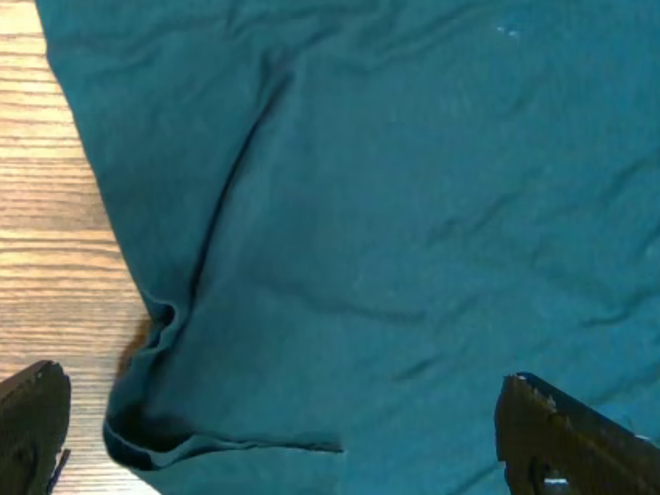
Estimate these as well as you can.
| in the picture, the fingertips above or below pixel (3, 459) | above |
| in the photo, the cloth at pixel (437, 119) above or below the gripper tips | above |
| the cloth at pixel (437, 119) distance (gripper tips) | 10 in |
